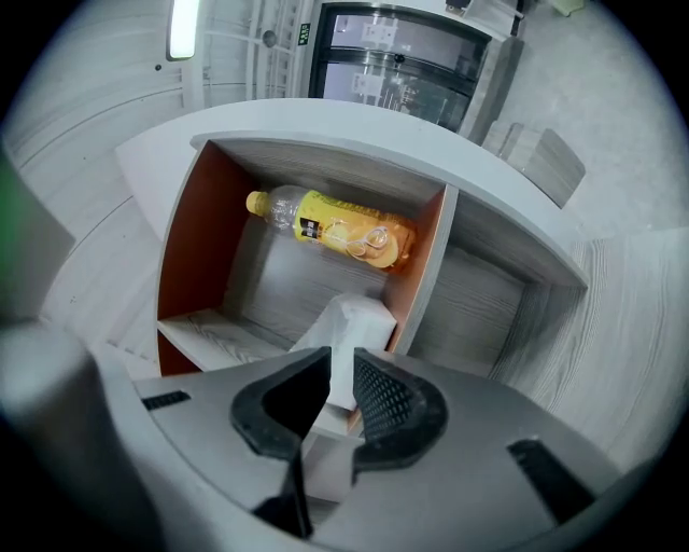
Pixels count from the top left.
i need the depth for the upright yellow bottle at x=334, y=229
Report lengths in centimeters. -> About 16.2 centimeters.
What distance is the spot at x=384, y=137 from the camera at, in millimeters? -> About 196 millimeters.
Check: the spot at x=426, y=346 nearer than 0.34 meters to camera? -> Yes.
